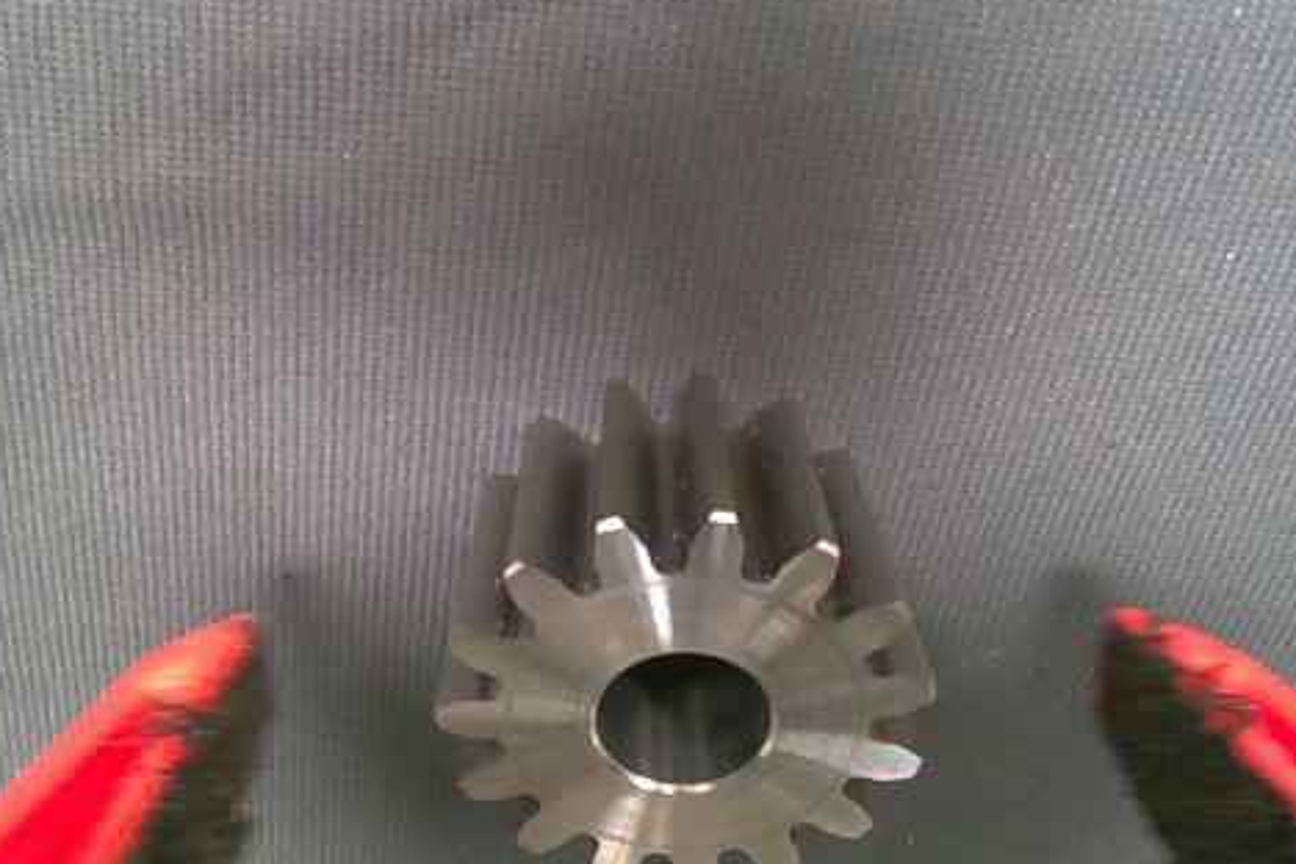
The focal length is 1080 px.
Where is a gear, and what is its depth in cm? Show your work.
Location: (685, 643)
Edge pixels: (448, 730), (885, 555)
Span in the image = sqrt((885 - 448)^2 + (730 - 555)^2) = 471 px
Real span ≈ 4.0 cm
Distance from the camera = focal length * real span / span in the image = 1080 * 4.0 / 471 = 9.2 cm
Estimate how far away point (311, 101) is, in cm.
9.2
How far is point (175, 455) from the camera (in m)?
0.108
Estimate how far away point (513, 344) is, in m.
0.102
